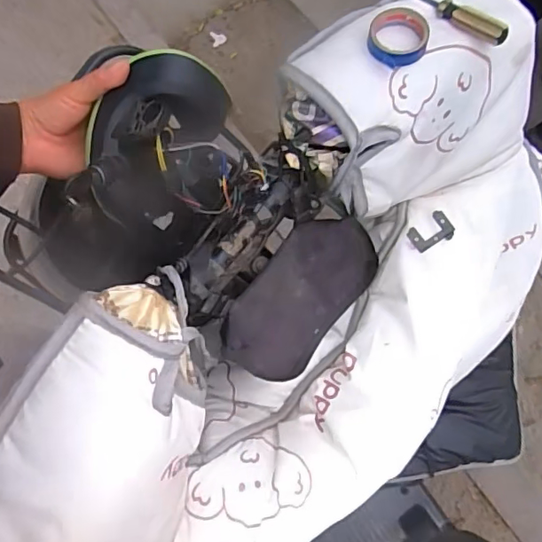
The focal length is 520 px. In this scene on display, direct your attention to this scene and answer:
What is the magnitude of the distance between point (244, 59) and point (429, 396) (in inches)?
53.89

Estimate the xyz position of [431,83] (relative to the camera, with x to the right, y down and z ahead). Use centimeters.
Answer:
(13.9, -16.2, 44.6)

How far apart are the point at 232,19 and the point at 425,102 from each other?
140.5cm

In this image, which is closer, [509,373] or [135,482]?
[135,482]

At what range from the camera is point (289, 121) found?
1.554 ft

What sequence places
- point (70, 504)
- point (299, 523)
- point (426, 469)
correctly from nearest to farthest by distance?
1. point (70, 504)
2. point (299, 523)
3. point (426, 469)

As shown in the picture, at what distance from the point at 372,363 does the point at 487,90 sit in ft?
0.974

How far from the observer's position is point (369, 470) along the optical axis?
1.782ft

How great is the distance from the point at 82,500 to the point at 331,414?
0.278 metres

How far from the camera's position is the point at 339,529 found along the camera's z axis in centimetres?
95.4

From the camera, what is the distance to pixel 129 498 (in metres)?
0.372

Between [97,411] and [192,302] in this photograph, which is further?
[192,302]

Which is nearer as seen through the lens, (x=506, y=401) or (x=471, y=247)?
(x=471, y=247)

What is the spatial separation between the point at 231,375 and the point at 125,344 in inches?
9.51

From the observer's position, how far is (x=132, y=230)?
2.590ft

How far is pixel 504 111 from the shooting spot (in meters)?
0.520

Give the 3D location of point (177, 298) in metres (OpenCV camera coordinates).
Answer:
(-0.077, 0.022, 0.436)

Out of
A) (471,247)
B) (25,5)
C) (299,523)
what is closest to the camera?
(299,523)

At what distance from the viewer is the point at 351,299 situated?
0.558 m

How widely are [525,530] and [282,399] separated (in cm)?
90.2

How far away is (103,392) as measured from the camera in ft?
1.229

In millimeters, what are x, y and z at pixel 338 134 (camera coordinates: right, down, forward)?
(60, -121, 456)

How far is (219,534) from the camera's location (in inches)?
19.44
